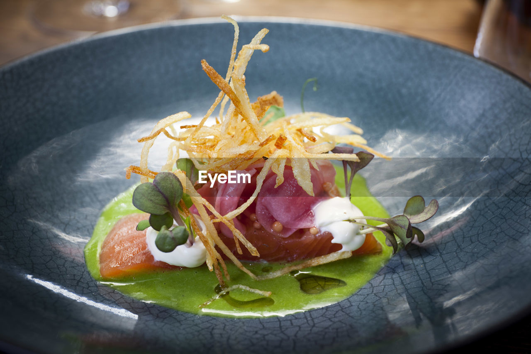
**Question:** depth of the olive oil droplet at x=244, y=303
In meters, please.
**Answer:** approx. 0.226 metres

**Question:** Tell me which of the white creme fraiche dollop at x=179, y=251 and pixel x=171, y=91 is more distant from the lens.
**Answer:** pixel x=171, y=91

**Question:** What's the distance to pixel x=136, y=79 from the camera position, in meters?
**Answer:** approx. 0.315 metres

**Question:** Judging by depth only, is pixel x=49, y=109 nearer to the viewer than pixel x=454, y=223?
**Answer:** no

**Question:** Give the depth of the smoked salmon slice at x=292, y=245 relative to the camera. In meters, please.
**Answer:** approx. 0.244 metres

